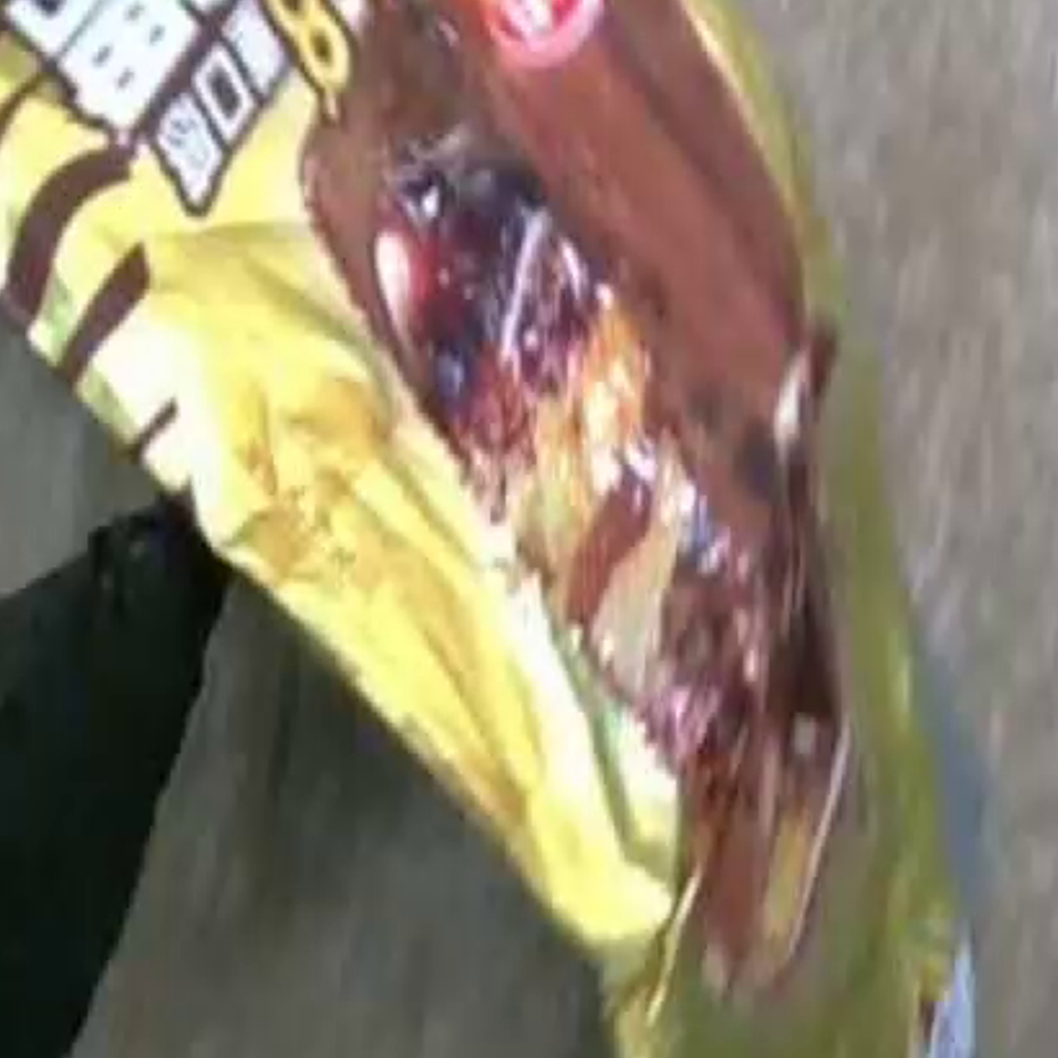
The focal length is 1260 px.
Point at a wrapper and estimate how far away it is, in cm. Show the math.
Pixel: (540, 321)
Edge pixels: (197, 518), (770, 90)
Apparent size = sqrt((770 - 197)^2 + (518 - 90)^2) = 715 px
Actual size ≈ 7.1 cm
Depth = focal length * actual size / apparent size = 1260 * 7.1 / 715 = 12.5 cm
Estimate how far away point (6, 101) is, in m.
0.109
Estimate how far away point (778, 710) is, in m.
0.125
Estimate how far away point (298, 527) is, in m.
0.112
